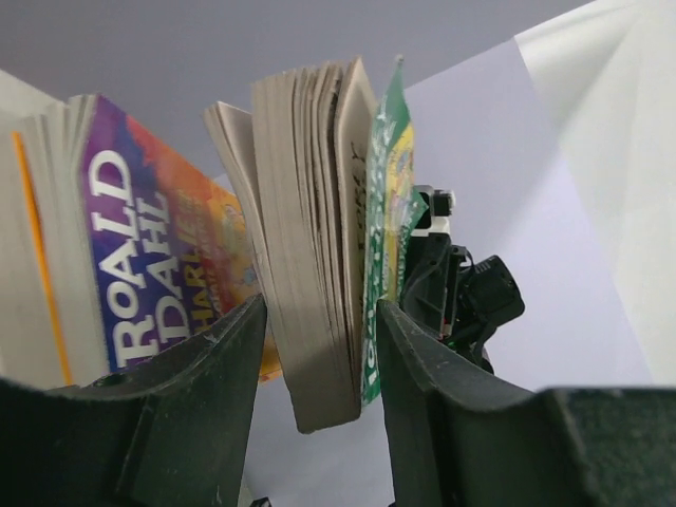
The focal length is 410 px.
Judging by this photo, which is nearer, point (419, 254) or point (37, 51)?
point (419, 254)

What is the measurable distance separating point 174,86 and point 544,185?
28.65 inches

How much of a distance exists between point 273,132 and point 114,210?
8.0 cm

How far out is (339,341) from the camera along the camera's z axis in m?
0.148

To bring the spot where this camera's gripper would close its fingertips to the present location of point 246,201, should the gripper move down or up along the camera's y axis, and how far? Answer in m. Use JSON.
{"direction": "up", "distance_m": 0.037}

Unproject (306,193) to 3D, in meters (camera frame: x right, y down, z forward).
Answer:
(-0.010, -0.021, 0.140)

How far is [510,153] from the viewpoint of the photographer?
865 mm

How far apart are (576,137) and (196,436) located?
1.030m

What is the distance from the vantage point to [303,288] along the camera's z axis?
0.145 meters

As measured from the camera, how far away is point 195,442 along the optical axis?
0.078 meters

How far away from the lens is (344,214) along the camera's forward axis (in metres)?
0.143

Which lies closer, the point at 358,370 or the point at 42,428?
the point at 42,428

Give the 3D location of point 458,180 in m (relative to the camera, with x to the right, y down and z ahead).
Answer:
(0.260, -0.161, 0.876)

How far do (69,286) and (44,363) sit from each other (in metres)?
0.028

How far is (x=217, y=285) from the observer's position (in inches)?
9.50

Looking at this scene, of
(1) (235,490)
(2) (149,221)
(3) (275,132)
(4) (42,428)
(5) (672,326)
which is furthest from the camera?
(5) (672,326)

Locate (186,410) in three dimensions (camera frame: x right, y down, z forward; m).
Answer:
(-0.027, 0.027, 0.073)

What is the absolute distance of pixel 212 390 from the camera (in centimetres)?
8.8

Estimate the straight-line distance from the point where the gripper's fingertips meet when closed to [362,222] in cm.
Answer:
3.5

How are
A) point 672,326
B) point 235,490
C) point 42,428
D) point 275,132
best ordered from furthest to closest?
point 672,326, point 275,132, point 235,490, point 42,428

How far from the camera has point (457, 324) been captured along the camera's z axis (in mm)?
453

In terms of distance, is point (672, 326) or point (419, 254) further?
point (672, 326)

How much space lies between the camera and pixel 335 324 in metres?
0.147

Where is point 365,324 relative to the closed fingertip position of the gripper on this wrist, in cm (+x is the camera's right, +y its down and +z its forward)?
(1.7, 0.8, 0.6)

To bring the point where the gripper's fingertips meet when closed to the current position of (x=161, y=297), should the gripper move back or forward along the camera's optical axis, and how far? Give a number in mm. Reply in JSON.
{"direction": "forward", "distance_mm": 36}

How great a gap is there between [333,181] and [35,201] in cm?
11.7

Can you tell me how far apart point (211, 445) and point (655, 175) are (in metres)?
1.079
